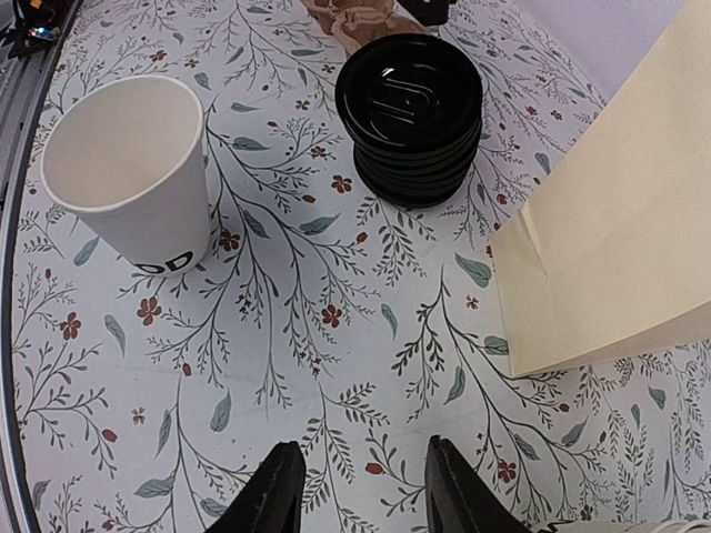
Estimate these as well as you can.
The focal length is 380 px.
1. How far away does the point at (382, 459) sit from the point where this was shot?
About 21.3 cm
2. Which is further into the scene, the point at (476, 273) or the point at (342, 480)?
The point at (476, 273)
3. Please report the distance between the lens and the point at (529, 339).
About 23.1 cm
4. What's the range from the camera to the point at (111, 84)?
About 15.8 cm
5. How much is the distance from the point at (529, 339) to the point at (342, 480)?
About 15.0 cm
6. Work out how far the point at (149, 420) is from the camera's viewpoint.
About 19.6 cm
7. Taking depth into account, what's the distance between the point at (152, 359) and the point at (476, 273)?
About 23.5 cm
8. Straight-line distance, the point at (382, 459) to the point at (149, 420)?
About 14.7 cm
